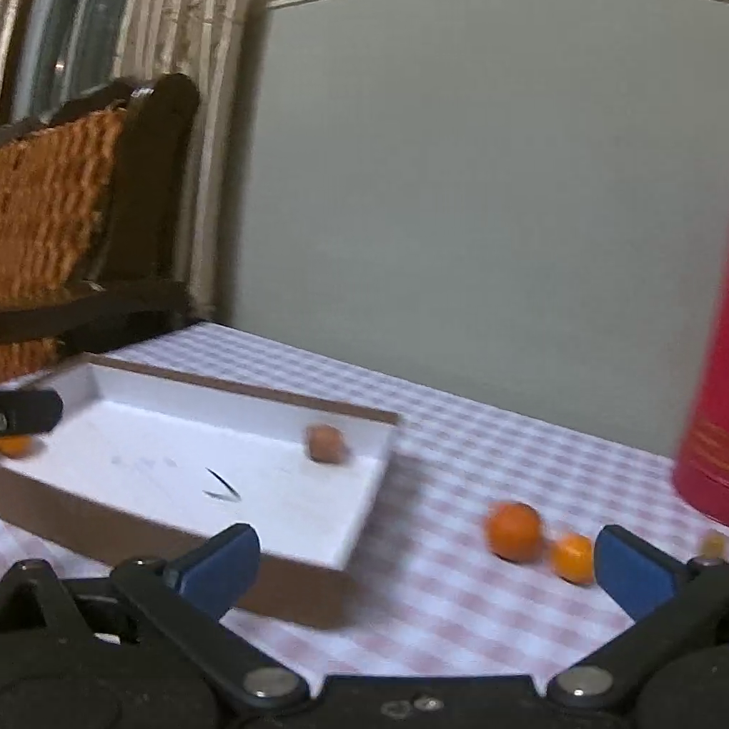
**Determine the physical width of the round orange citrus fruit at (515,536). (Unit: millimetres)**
Roughly 37 millimetres.

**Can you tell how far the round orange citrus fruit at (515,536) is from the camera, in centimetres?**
Roughly 33.4 centimetres.

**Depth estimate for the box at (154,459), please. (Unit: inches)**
Roughly 15.1 inches.

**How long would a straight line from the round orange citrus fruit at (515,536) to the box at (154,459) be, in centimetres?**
Roughly 28.3 centimetres.

